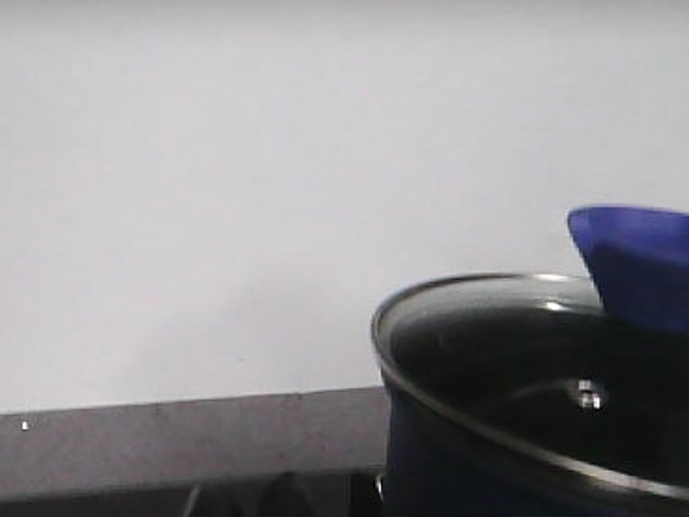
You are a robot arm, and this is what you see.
direct distance the point at column 527, row 432–the point at column 301, row 185 (millimeters): 300
camera-to-point at column 394, row 200 distance (millimeters): 547
the point at column 66, row 381 camera depth (millimeters): 535
estimated depth of the point at column 301, row 185 (millimeters): 529
